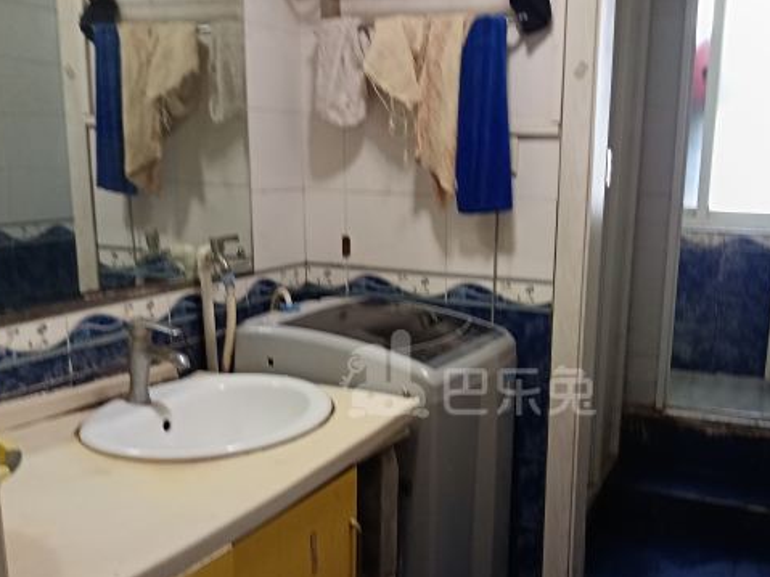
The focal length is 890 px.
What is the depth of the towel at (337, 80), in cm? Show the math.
Edges: (341, 17), (339, 128)
Actual size ~ 28.2 cm
Size in the image = sqrt((341 - 339)**2 + (128 - 17)**2) = 111 px
Distance from the camera = focal length * actual size / size in the image = 890 * 28.2 / 111 = 226.1 cm
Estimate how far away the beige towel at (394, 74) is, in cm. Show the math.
Edges: (399, 15), (390, 129)
Actual size ~ 28.4 cm
Size in the image = sqrt((399 - 390)**2 + (129 - 15)**2) = 114 px
Distance from the camera = focal length * actual size / size in the image = 890 * 28.4 / 114 = 221.7 cm
